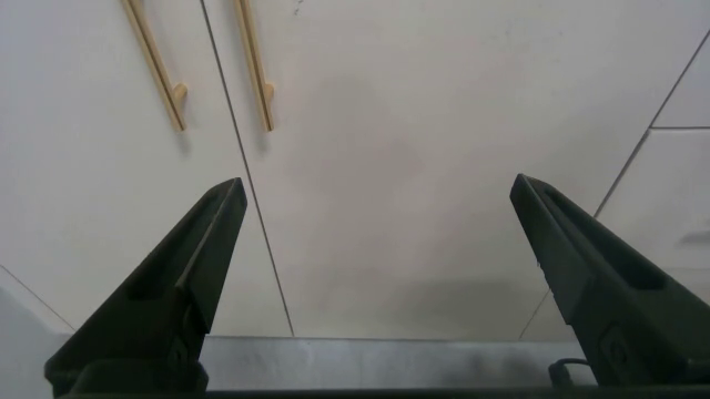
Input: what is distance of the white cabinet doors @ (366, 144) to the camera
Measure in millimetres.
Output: Roughly 332 millimetres.
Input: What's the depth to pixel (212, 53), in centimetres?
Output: Roughly 27.4 centimetres.
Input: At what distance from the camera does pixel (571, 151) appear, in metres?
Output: Roughly 0.332 metres.
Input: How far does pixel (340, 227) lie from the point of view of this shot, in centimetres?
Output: Roughly 41.4 centimetres.
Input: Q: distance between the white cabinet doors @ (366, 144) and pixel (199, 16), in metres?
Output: Roughly 0.165 metres.
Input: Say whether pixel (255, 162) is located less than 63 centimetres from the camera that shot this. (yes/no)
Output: Yes.
